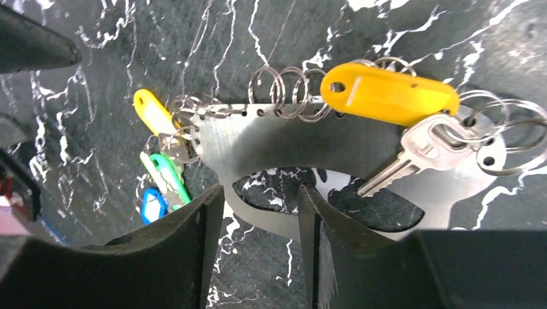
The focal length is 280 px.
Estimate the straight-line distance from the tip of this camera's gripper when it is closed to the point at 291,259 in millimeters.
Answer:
57

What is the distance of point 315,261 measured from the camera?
94 millimetres

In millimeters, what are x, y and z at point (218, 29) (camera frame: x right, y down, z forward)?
(-28, -65, 141)

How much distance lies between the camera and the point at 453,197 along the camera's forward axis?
11.9 centimetres

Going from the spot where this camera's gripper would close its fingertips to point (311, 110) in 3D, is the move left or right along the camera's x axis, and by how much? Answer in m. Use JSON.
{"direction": "right", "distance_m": 0.026}

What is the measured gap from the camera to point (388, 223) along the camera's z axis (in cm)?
13.7

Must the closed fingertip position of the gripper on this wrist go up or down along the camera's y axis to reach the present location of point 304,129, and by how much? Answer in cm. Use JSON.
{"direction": "up", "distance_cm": 3.1}

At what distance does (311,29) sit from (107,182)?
217 mm

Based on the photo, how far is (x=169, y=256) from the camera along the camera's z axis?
71mm

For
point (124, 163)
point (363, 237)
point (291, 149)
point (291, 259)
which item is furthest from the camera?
point (124, 163)

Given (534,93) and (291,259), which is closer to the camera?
(534,93)

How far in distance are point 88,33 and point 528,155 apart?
9.79 inches

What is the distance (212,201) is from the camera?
0.390 feet

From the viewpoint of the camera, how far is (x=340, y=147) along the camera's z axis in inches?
5.23

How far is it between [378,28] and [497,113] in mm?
54

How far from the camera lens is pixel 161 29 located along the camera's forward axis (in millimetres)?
157

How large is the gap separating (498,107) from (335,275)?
0.090 m

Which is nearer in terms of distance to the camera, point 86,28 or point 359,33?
point 359,33

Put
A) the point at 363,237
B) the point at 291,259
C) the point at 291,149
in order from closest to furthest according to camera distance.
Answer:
the point at 363,237, the point at 291,149, the point at 291,259

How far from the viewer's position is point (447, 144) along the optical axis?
10.6 cm

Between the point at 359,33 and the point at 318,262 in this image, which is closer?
the point at 318,262

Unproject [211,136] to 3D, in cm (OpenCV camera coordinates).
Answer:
(-3.7, -1.2, 16.4)

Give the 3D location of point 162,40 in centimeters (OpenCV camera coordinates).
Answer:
(-6.4, -6.7, 15.9)

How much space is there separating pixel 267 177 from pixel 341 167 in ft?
0.146

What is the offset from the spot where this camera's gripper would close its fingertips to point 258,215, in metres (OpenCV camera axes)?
(-0.002, 0.019, 0.025)

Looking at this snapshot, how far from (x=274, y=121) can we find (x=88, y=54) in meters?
0.151

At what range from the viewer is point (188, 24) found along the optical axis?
5.82 inches
